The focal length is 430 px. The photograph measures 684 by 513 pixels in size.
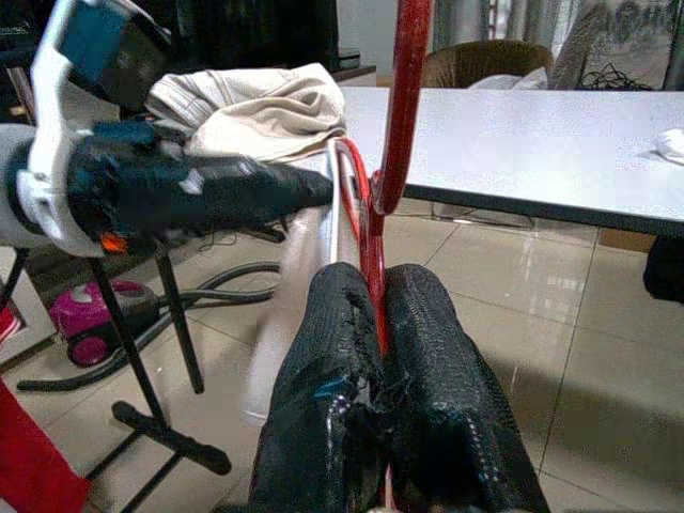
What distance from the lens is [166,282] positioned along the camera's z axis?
0.984 metres

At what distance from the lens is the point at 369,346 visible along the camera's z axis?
66 mm

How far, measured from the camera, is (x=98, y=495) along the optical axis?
942mm

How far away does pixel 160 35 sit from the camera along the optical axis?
0.622 feet

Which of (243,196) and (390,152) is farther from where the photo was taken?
(243,196)

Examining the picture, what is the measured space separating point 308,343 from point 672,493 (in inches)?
43.83

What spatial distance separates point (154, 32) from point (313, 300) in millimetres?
170

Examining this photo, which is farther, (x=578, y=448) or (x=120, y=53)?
(x=578, y=448)

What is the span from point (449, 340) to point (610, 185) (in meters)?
0.478

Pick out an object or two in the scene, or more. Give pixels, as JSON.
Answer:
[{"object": "red wire", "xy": [405, 119]}]

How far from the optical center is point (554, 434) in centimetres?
97.4

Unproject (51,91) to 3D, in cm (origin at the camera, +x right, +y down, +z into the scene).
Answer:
(-11.8, -6.6, 17.3)

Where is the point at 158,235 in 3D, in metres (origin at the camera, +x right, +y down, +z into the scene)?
(-0.075, -0.007, 0.173)

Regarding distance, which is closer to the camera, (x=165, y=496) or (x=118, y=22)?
(x=118, y=22)

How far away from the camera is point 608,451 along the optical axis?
0.924 metres

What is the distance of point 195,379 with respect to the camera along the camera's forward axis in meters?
1.151

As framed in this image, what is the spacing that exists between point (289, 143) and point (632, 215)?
18.05 inches

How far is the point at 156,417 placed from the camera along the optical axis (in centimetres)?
101.6
